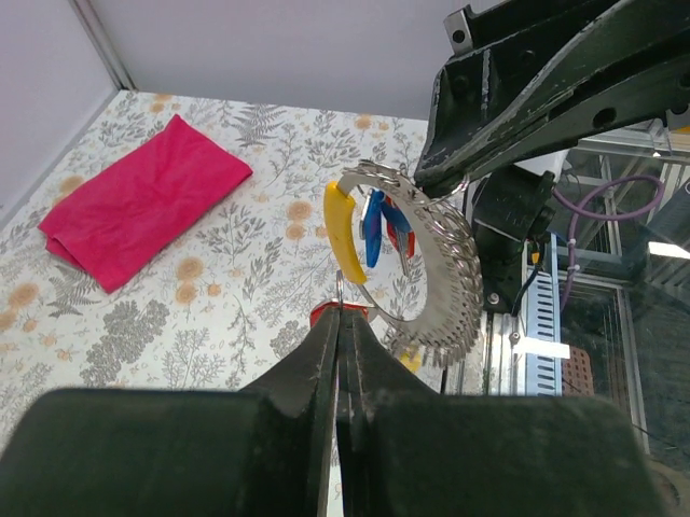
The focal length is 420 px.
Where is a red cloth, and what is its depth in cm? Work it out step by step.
Pixel: (121, 218)
Edge pixels: (70, 261), (210, 140)
Span in pixels = √((210 − 70)² + (261 − 140)²) = 185 px
Actual span ≈ 29.5 cm
Distance = focal length × actual span ÷ span in pixels = 420 × 29.5 ÷ 185 = 67.0 cm
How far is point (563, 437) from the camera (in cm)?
3.1
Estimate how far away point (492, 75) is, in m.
0.18
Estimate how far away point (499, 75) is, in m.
0.18
